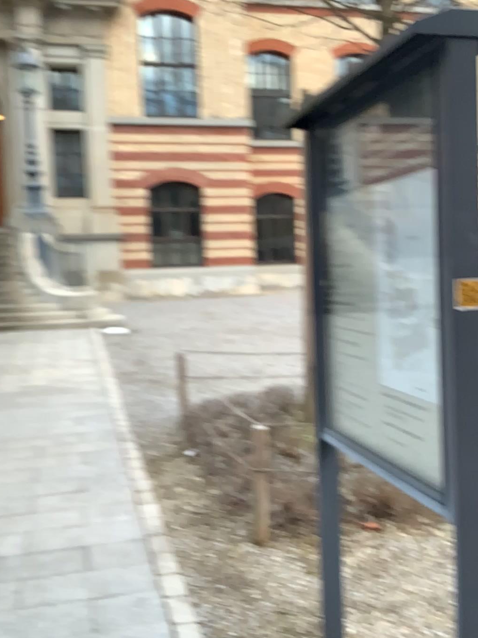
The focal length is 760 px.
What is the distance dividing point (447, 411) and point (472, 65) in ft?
2.65

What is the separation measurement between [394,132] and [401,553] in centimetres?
227

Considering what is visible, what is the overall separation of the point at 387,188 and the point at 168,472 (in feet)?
10.6

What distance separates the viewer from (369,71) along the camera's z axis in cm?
215

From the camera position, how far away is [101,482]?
4.74 meters

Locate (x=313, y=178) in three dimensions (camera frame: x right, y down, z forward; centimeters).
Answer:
(26, -49, 265)

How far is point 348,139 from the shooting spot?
7.85 ft

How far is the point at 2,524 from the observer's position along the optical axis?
13.7ft

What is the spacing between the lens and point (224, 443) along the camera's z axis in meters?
4.92

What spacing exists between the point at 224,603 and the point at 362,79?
2.21 m

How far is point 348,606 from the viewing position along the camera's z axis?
316cm

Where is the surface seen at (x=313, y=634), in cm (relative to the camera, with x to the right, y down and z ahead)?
(29, 122, 295)

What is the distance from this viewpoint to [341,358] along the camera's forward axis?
255cm

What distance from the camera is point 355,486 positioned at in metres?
4.48

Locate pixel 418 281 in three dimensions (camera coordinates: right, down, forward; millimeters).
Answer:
(470, -99, 1962)

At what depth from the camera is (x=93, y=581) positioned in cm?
346

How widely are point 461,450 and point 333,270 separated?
0.94 meters
